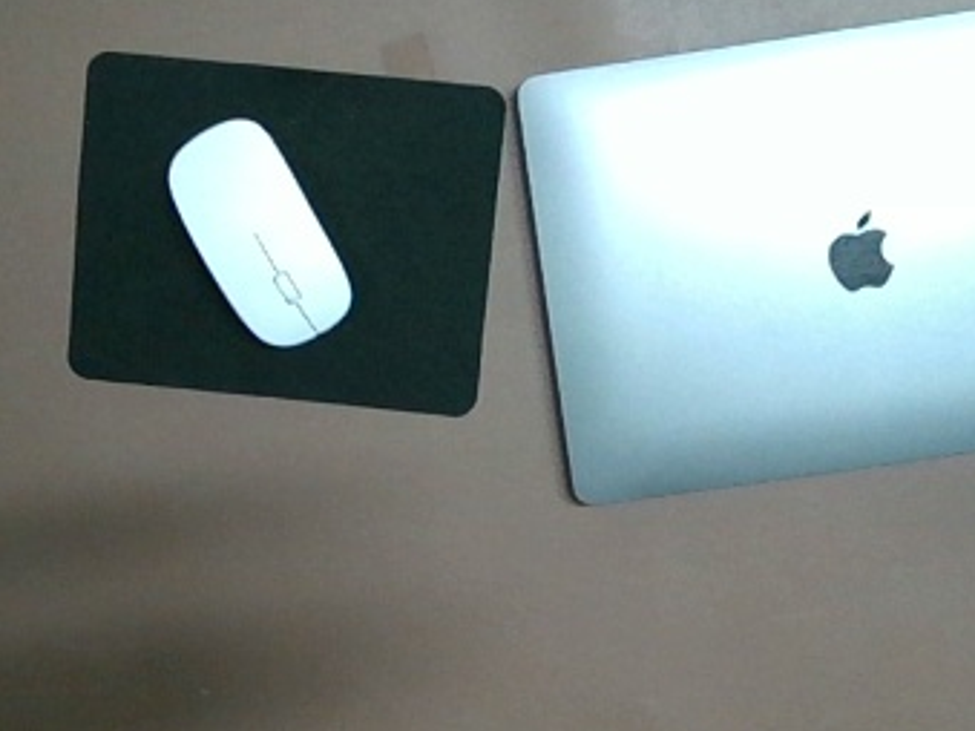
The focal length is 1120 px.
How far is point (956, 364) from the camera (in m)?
0.543
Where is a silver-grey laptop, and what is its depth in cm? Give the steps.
Location: (855, 248)
Edges: (830, 37), (891, 461)
Size in the image = sqrt((891 - 830)**2 + (461 - 37)**2) = 428 px
Actual size ~ 20.8 cm
Distance = focal length * actual size / size in the image = 1120 * 20.8 / 428 = 54.4 cm
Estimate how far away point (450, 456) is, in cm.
56.0
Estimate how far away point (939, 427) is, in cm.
54.6
